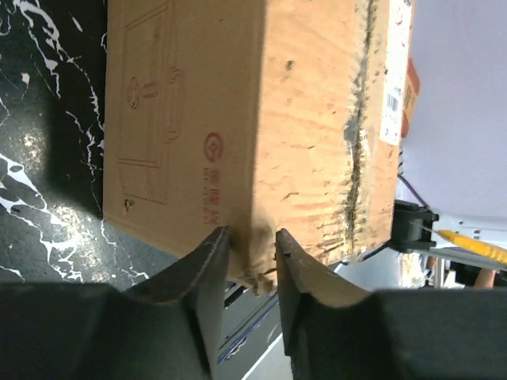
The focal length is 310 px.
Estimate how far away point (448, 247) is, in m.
0.504
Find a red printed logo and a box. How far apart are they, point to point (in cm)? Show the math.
Red printed logo: at (214, 144), depth ≈ 15.5 cm
Box: at (252, 120), depth ≈ 13.8 cm
Difference across the image ≈ 2.1 cm
Depth difference = 15.5 - 13.8 = 1.7 cm
Distance = sqrt(difference across the image^2 + depth difference^2) = sqrt(2.1^2 + 1.7^2) = 2.7 cm
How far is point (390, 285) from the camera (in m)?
0.882
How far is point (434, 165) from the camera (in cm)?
79.6
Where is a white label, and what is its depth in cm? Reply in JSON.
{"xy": [394, 41], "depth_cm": 22.9}
